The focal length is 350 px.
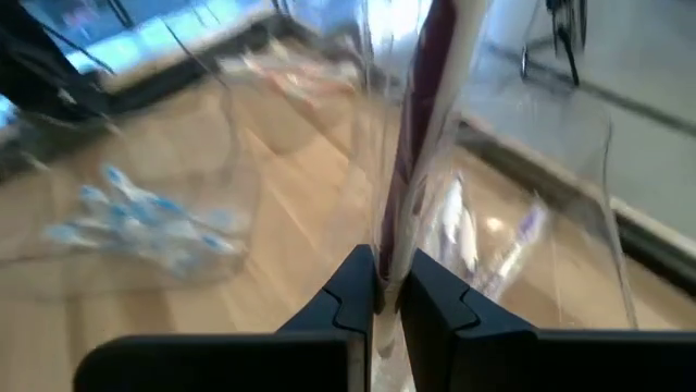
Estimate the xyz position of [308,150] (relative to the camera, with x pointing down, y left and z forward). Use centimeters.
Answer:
(-5.2, 5.4, 40.7)

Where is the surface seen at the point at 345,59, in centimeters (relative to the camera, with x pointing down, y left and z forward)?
(-18.9, 1.3, 48.6)

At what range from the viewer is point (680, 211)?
1.177 meters

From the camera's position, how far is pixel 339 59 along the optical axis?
488 mm

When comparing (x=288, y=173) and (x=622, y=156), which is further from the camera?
(x=622, y=156)

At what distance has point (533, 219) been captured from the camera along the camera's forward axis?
0.985 ft

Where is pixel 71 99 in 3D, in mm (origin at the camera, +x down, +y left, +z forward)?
(-132, 388, 476)

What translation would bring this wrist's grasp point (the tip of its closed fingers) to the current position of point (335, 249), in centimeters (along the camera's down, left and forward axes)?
(3.0, 2.8, 20.8)

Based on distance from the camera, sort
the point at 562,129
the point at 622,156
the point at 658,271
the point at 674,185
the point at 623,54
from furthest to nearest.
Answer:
the point at 623,54
the point at 562,129
the point at 622,156
the point at 674,185
the point at 658,271

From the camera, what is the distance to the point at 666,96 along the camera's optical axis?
59.24 inches

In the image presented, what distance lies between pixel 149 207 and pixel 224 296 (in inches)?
5.18

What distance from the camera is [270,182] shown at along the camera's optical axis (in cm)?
38.6

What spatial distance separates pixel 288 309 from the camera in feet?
0.948

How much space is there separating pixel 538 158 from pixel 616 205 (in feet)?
0.240

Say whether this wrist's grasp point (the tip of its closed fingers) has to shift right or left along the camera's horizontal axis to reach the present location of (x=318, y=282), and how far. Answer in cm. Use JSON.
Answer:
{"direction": "left", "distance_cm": 4.2}

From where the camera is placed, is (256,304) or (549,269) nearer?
(549,269)

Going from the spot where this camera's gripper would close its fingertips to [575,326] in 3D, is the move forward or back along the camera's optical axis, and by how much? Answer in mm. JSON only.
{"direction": "forward", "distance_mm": 134}

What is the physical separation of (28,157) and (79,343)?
0.329 metres

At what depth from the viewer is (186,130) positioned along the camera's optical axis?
475mm

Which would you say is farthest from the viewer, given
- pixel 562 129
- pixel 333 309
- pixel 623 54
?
pixel 623 54

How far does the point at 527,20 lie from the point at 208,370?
249.3 centimetres

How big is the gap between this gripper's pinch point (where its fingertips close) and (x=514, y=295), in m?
0.198

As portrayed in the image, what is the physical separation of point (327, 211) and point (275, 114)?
183mm

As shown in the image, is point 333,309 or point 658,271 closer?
point 333,309

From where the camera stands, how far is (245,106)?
1.587 ft

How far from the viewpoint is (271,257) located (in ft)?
1.063

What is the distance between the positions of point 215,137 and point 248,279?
22.1 centimetres
